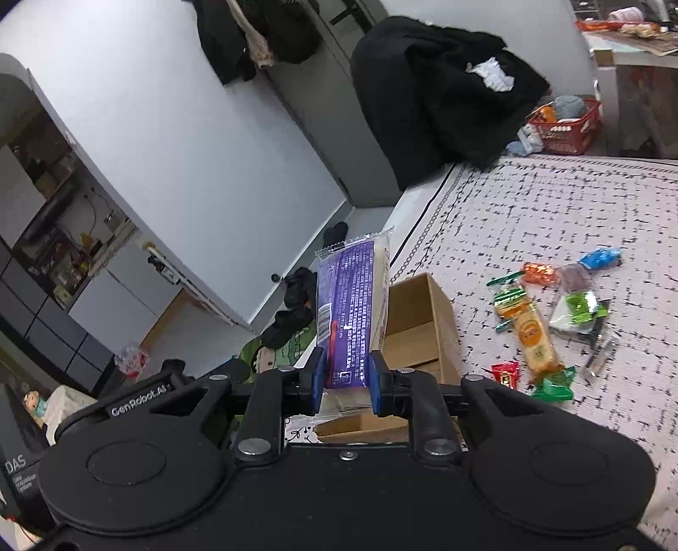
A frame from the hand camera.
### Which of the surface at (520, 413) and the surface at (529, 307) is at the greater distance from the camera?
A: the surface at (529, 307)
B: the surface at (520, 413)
A: the surface at (529, 307)

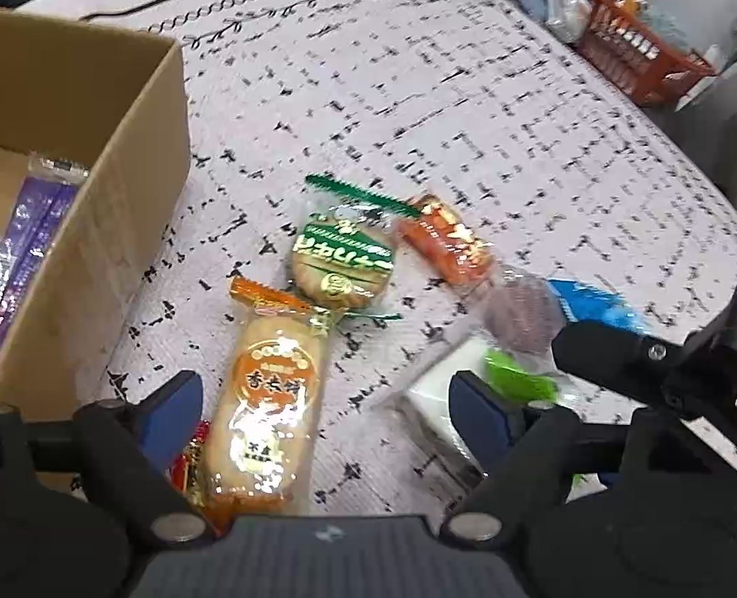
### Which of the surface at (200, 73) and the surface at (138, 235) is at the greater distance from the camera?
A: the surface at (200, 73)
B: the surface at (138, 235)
A: the surface at (200, 73)

